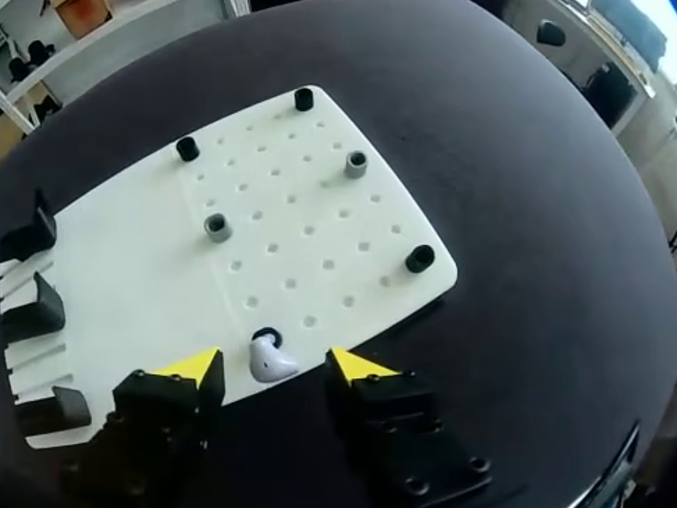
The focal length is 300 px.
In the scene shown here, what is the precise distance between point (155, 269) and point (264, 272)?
0.06m

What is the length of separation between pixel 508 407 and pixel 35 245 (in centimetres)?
30.9

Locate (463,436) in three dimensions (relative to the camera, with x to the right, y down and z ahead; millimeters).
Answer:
(70, 94, 123)

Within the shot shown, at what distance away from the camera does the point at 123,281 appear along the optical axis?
12.9cm

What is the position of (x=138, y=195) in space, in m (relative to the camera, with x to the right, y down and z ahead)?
(-0.121, -0.036, 0.147)

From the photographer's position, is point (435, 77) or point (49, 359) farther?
point (435, 77)

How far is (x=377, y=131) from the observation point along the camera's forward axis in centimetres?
18.0

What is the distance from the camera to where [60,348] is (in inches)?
4.29

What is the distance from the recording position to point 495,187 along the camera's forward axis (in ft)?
0.57

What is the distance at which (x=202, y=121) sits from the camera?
17.5 cm

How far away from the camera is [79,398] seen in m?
0.09

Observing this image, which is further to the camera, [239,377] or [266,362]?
[239,377]

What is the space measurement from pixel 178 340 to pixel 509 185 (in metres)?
0.22

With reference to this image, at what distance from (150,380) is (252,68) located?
231mm

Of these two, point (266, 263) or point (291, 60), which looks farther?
point (291, 60)

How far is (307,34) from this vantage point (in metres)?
0.22

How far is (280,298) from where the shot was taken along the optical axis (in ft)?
0.44

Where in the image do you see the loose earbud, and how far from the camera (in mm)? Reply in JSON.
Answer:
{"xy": [270, 362], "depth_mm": 94}
